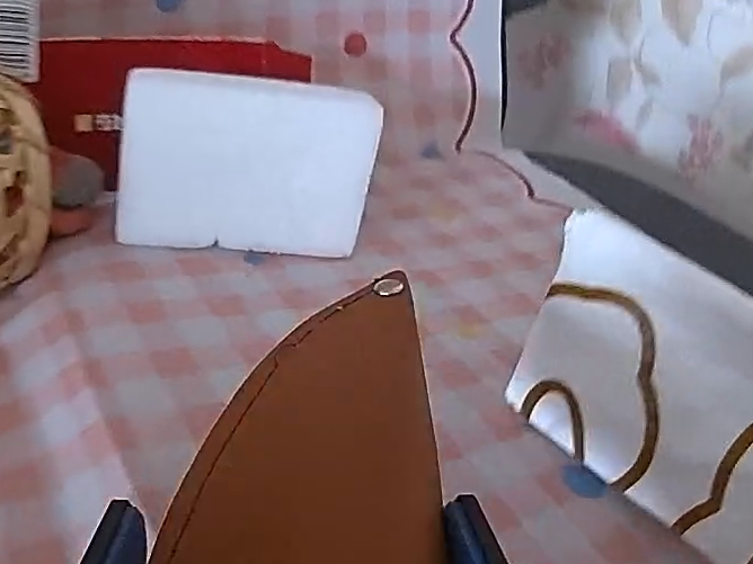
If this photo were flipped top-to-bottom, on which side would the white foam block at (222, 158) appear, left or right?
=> left
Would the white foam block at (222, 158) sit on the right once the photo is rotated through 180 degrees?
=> yes
